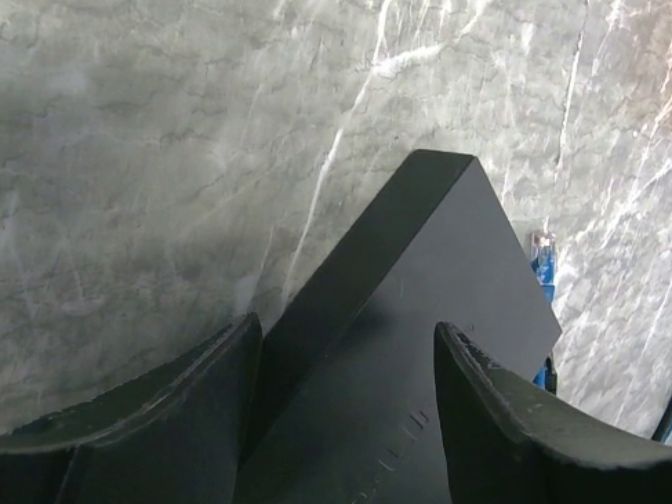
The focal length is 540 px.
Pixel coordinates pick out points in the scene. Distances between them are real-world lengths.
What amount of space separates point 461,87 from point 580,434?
0.461 ft

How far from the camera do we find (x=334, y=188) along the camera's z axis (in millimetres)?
162

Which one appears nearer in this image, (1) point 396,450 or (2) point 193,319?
(2) point 193,319

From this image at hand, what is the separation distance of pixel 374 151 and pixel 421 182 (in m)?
0.018

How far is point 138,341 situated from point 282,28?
3.43 inches

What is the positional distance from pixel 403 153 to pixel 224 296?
74 mm

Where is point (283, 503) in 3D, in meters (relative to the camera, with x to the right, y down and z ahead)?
(-0.014, 0.066, 0.141)

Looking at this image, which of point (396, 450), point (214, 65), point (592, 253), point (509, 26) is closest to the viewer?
point (214, 65)

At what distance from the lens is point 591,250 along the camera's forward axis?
10.50 inches

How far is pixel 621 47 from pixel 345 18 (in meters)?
0.161

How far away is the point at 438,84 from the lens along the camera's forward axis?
0.178 meters

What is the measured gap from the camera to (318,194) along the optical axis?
6.24 inches

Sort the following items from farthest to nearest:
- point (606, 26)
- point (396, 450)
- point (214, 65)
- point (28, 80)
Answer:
point (606, 26) > point (396, 450) > point (214, 65) > point (28, 80)

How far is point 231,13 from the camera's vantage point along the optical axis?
0.434 ft

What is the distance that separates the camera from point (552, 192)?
0.768 ft

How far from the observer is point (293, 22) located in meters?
0.142

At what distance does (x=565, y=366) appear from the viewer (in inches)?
10.91

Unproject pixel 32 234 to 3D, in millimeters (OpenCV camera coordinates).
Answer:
(-64, -4, 117)

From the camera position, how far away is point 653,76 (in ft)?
0.880

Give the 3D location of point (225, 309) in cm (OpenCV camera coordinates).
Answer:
(-3.0, 1.6, 14.8)

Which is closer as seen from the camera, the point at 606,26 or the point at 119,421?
the point at 119,421

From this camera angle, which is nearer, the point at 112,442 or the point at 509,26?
the point at 112,442
